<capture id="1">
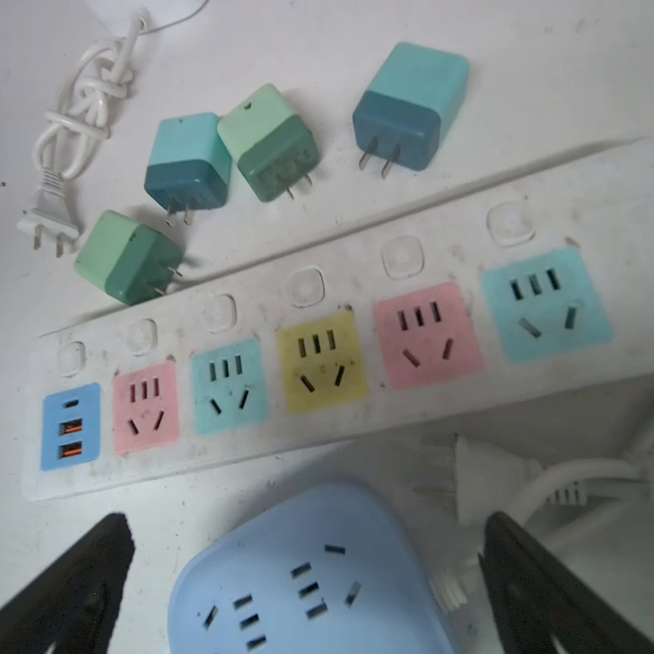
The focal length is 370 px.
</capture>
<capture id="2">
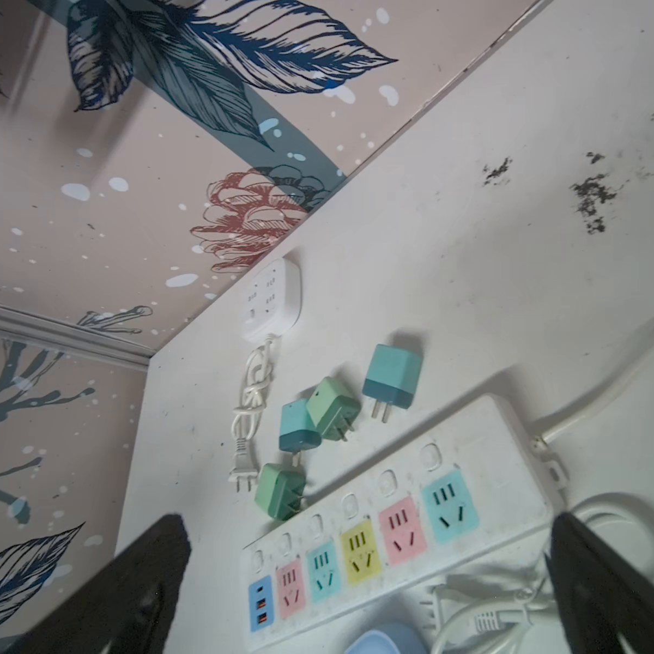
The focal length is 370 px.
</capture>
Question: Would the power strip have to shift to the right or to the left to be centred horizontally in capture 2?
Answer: left

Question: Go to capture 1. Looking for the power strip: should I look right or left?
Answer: right

